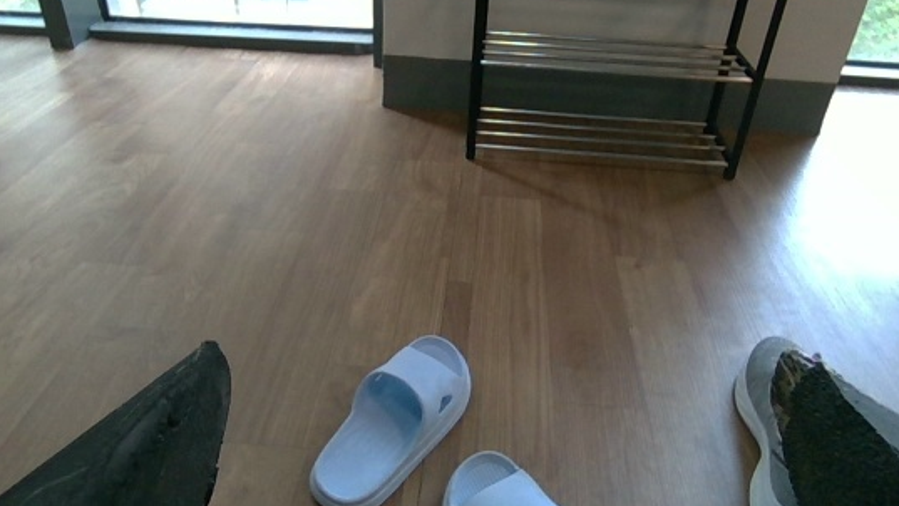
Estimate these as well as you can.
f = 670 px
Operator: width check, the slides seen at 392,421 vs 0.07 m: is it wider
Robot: Yes.
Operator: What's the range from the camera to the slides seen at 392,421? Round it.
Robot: 67 cm or so.
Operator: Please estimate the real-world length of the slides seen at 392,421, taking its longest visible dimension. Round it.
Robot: Somewhere around 22 cm.
